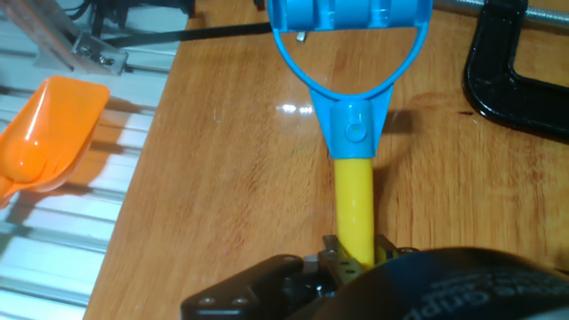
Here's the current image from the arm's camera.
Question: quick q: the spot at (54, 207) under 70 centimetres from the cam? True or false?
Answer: True

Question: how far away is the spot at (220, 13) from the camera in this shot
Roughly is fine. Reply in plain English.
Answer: 43 centimetres from the camera.

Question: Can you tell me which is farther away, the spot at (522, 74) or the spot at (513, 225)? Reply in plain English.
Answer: The spot at (522, 74) is further away.

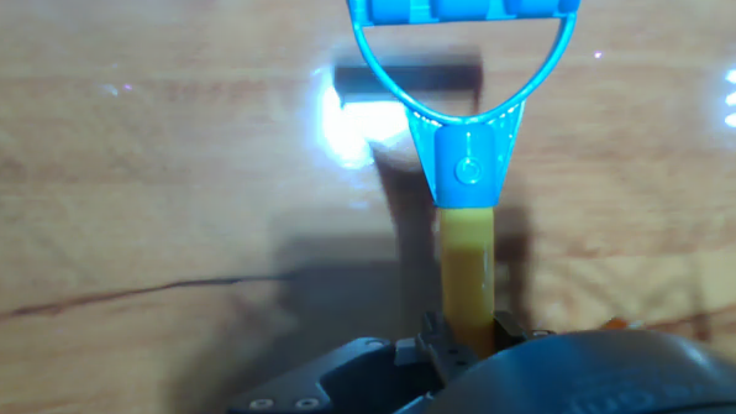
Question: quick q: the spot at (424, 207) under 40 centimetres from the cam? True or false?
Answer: True

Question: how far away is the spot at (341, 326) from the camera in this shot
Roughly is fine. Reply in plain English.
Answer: 31 centimetres from the camera.

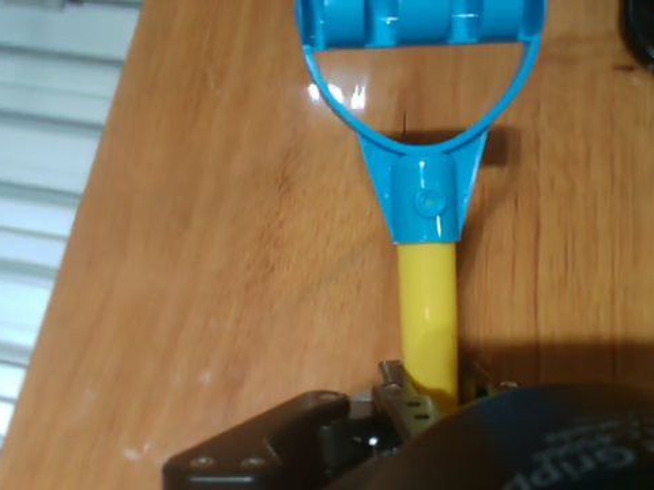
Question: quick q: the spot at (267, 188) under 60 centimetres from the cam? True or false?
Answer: True

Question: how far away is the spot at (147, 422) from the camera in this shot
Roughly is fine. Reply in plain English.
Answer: 31 centimetres from the camera.

